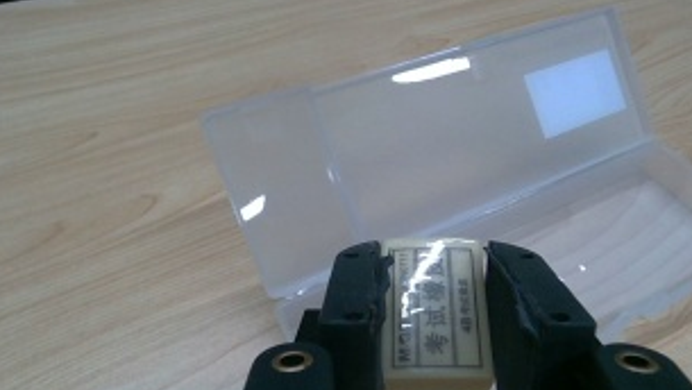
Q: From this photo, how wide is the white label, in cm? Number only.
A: 3.2
